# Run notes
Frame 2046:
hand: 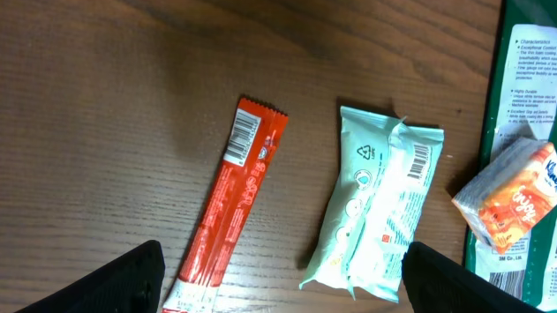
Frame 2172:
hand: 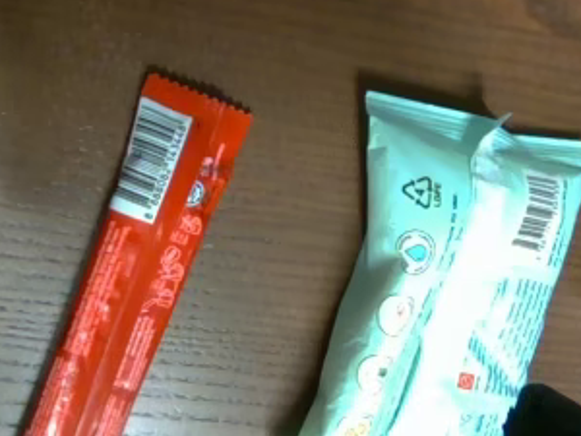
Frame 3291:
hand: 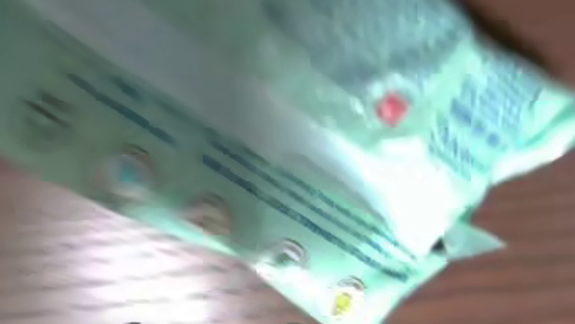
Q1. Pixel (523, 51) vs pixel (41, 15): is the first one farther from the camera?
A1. yes

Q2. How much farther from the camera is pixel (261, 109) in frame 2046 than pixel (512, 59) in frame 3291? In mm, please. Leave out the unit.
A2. 47

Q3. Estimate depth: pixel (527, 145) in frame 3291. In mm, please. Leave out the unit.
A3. 141

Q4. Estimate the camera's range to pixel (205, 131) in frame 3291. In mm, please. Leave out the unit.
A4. 112

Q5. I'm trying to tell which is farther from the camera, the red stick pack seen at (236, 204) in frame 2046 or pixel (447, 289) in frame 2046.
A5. red stick pack seen at (236, 204) in frame 2046

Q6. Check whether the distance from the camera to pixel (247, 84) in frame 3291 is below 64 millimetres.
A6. no

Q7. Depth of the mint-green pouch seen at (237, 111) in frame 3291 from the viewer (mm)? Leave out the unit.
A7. 115

